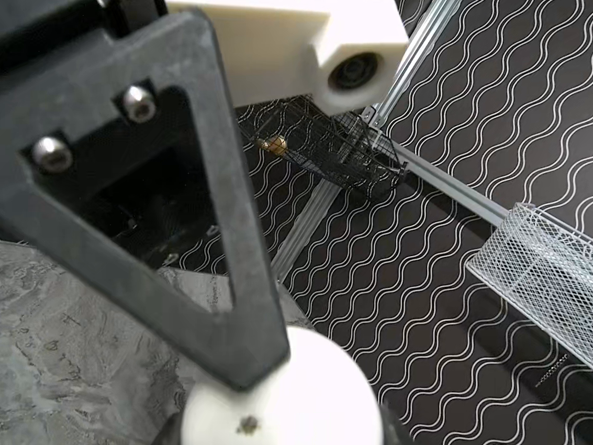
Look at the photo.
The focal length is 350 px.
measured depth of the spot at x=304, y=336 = 8.6 cm
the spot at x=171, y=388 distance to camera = 43.2 cm
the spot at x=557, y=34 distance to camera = 63.0 cm
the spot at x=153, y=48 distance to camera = 7.7 cm
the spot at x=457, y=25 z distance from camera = 74.9 cm
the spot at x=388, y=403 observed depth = 67.7 cm
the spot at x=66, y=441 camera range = 31.6 cm
